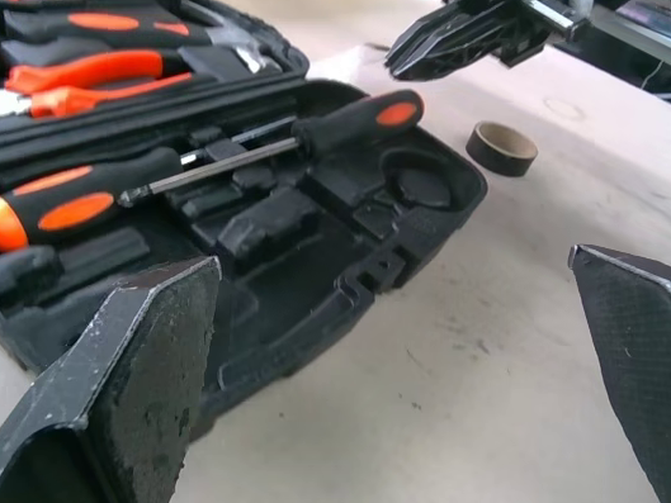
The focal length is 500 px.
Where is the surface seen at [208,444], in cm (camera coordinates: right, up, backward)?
(-4.0, -6.1, -16.0)

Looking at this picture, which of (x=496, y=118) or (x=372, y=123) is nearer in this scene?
(x=372, y=123)

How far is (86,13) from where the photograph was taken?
0.306m

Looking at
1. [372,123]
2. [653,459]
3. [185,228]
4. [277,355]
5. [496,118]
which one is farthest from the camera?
[496,118]

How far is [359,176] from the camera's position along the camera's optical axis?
26.3 cm

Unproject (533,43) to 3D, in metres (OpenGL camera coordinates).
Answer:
(0.117, 0.124, -0.290)

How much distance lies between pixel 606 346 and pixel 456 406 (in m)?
0.117

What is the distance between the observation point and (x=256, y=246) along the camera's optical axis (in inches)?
8.16

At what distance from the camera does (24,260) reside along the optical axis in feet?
0.550

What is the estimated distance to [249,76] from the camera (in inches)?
11.56

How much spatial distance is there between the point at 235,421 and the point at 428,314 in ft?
0.331

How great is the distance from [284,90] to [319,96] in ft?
0.086

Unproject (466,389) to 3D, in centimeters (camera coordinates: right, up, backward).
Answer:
(5.3, -5.6, -20.3)

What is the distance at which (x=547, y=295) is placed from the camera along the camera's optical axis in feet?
0.858

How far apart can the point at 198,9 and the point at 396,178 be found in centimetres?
20.1

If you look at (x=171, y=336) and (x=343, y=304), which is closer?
(x=171, y=336)

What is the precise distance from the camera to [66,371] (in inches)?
2.46

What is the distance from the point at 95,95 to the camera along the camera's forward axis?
0.241 meters

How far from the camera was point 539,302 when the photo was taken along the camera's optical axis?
0.841 feet

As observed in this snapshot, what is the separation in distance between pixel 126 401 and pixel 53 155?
0.587 feet

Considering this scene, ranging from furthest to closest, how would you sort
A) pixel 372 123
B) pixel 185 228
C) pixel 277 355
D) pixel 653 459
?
pixel 372 123 → pixel 185 228 → pixel 277 355 → pixel 653 459

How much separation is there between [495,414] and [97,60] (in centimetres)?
25.8

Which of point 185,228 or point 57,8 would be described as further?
point 57,8
